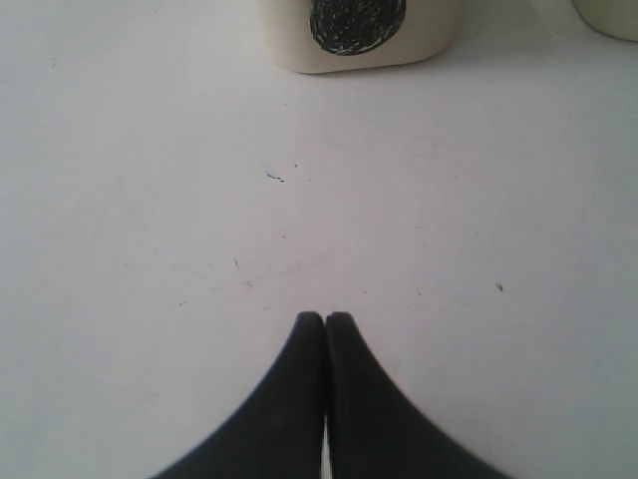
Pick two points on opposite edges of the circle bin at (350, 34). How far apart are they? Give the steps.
True span ≈ 13.7 cm
Edge pixels: (266, 36), (453, 36)
Apparent span = 453 - 266 = 187 px
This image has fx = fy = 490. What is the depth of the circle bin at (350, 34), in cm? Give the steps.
Depth = focal length × true span / apparent span = 490 × 13.7 / 187 = 35.9 cm
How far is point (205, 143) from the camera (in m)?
0.330
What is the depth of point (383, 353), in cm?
22.2
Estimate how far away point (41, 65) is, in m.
0.409
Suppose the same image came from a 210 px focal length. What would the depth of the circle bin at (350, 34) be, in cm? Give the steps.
Depth = focal length × true span / apparent span = 210 × 13.7 / 187 = 15.4 cm
